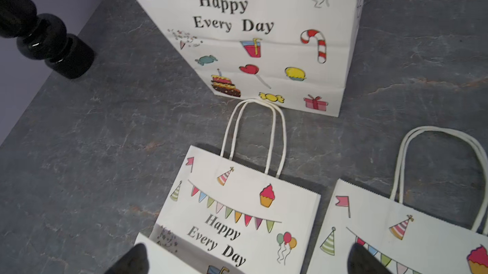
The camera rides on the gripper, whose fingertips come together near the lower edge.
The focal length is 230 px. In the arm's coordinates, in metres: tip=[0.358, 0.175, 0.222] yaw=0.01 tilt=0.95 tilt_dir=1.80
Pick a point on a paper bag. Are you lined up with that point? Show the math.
Paper bag: pixel (235, 221)
Where the gripper would land, going straight down: (295, 252)
Gap right in the image: about -0.077 m
Gap up in the image: about 0.034 m
Image right, in the arm's axes = (cos(yaw), sin(yaw)) = (cos(0.01), sin(0.01)) = (1.000, 0.010)
Image up, in the arm's axes = (-sin(yaw), cos(yaw)) = (-0.010, 1.000)
Move = gap right * image right + gap up * image up = -0.077 * (1.000, 0.010) + 0.034 * (-0.010, 1.000) = (-0.077, 0.033) m
Goal = tip + move = (0.358, 0.175) + (-0.077, 0.033) = (0.281, 0.208) m
Length of the move = sqrt((-0.077)^2 + 0.033^2) = 0.084 m
Lined up (within 0.02 m)? 0.084 >= 0.02, so no
